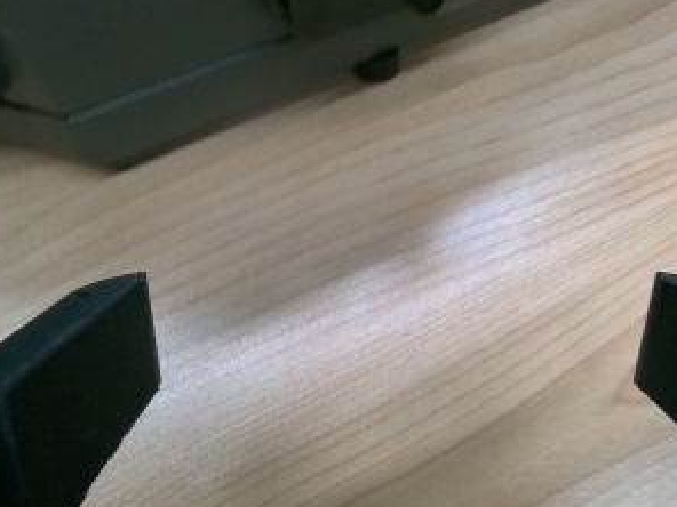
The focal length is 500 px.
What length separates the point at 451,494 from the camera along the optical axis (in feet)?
0.38

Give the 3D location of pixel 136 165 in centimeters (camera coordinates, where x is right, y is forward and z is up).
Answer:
(-6.9, 16.9, 3.0)

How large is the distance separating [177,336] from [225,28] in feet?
0.28

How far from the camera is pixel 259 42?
0.478 feet

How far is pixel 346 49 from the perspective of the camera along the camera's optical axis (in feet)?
0.54

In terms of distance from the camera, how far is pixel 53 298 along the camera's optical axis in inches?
5.70

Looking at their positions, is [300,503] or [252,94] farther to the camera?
[252,94]

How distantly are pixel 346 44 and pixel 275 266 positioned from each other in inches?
3.02

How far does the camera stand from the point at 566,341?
136mm

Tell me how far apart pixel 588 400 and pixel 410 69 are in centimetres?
13.1

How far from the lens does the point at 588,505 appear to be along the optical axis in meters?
0.12

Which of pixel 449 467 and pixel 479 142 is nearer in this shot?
pixel 449 467

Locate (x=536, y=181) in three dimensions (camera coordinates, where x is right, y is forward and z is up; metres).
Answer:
(0.065, 0.163, 0.024)

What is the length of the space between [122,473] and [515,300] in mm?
114

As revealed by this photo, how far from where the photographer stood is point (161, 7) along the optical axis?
0.12 metres

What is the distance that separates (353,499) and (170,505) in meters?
0.04

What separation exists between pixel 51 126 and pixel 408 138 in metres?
0.11

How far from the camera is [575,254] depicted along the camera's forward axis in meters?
0.15

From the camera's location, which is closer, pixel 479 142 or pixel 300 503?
pixel 300 503

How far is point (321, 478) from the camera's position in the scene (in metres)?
0.12

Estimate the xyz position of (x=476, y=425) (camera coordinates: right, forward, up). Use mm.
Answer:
(35, 125, -44)
